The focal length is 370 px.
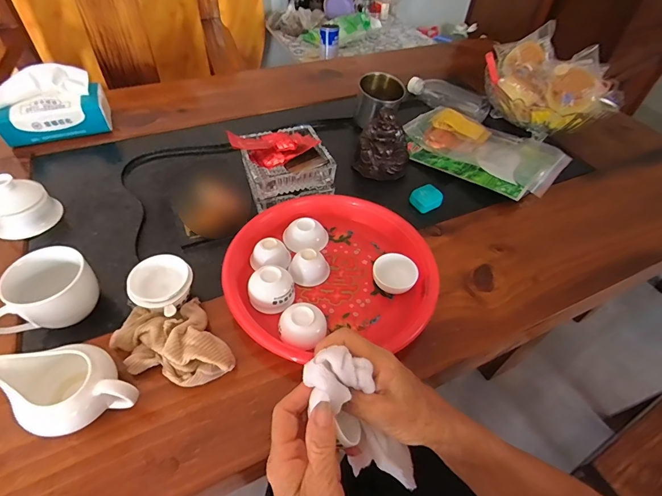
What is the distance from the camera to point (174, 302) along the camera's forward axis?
407 mm

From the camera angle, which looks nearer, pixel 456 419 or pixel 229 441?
pixel 456 419

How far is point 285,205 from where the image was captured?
20.31 inches

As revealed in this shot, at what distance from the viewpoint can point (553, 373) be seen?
1.172m

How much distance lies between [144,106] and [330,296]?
573 mm

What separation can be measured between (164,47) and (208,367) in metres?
1.517

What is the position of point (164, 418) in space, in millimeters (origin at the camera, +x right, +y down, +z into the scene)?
(-161, 165, 357)

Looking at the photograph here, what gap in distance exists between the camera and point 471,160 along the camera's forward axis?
2.034ft

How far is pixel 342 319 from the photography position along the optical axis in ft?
1.419

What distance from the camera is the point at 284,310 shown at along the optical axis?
0.421 metres

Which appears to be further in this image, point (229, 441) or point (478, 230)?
point (478, 230)

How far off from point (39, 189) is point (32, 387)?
315mm

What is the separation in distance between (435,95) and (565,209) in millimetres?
358

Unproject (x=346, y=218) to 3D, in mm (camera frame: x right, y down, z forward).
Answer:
(23, -43, 534)

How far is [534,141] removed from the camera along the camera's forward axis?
0.674 meters

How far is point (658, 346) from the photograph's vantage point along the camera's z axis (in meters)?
1.478

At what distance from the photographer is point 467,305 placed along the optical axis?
1.504 ft

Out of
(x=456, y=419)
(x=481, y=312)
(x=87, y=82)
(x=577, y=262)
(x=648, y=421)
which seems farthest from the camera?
(x=648, y=421)

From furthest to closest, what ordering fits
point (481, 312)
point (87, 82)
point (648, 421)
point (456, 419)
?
point (648, 421)
point (87, 82)
point (481, 312)
point (456, 419)

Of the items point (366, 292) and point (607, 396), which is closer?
point (366, 292)

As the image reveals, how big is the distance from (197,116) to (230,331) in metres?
0.481

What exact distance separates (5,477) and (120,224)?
309 mm

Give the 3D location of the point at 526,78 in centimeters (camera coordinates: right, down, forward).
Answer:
(34.3, -29.7, 64.7)
